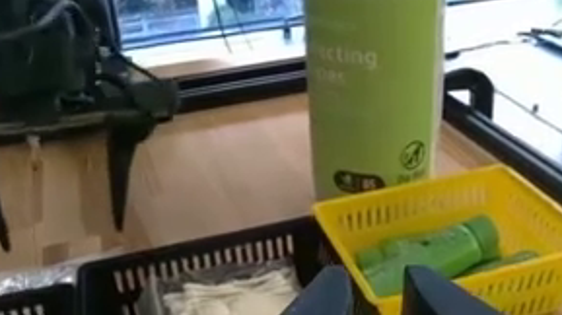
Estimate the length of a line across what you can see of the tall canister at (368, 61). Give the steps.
True size ≈ 9.9 cm
Edges: (308, 64), (442, 58)
Size in the image = √((442 − 308)² + (64 − 58)²) = 134 px
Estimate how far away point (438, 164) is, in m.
0.598
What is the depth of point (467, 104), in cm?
67.5
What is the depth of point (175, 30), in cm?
347.7
